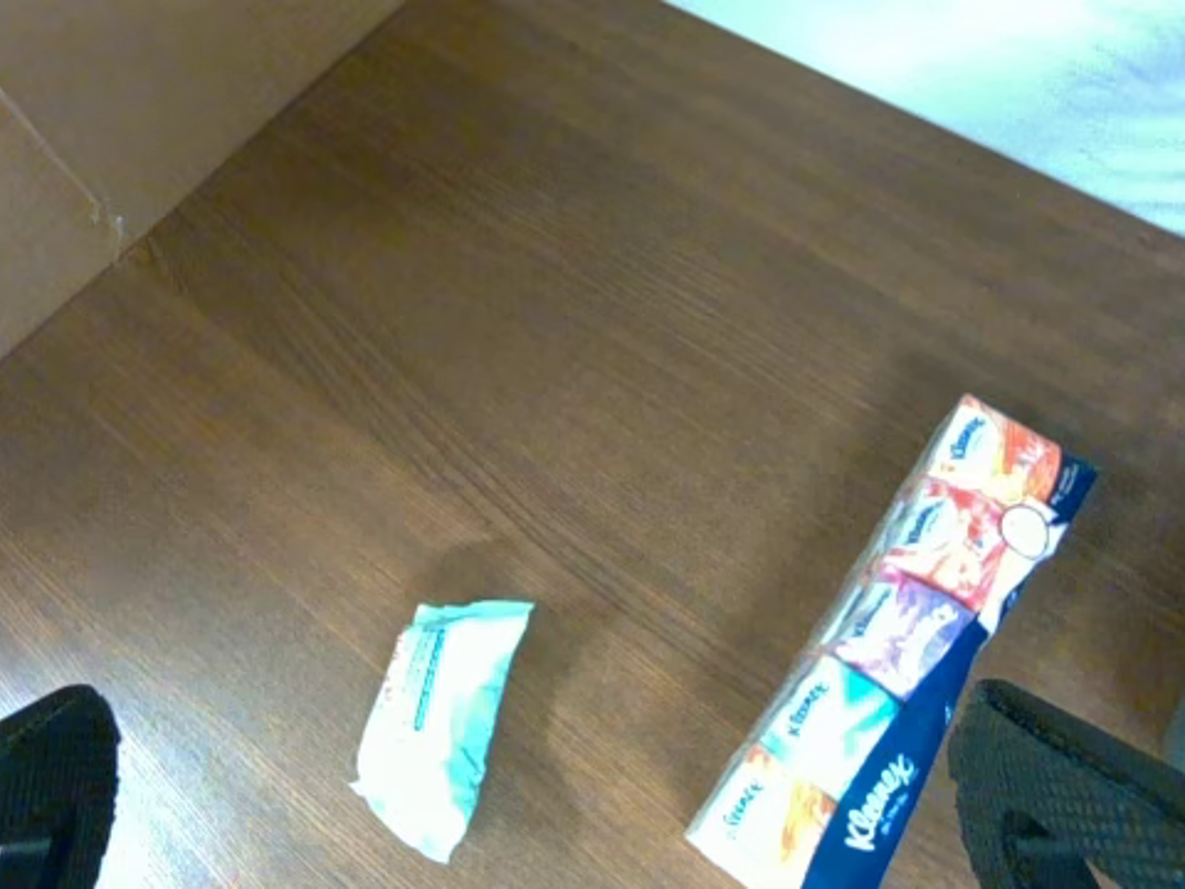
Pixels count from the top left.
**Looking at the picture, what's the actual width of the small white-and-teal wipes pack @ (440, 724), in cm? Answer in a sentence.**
The small white-and-teal wipes pack @ (440, 724) is approximately 6.0 centimetres in width.

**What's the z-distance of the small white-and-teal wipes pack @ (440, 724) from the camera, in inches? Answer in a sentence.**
Looking through the camera, the small white-and-teal wipes pack @ (440, 724) is about 15.2 inches away.

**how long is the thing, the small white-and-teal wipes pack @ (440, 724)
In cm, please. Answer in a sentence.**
The real-world length of the small white-and-teal wipes pack @ (440, 724) comes to approximately 11.3 centimetres.

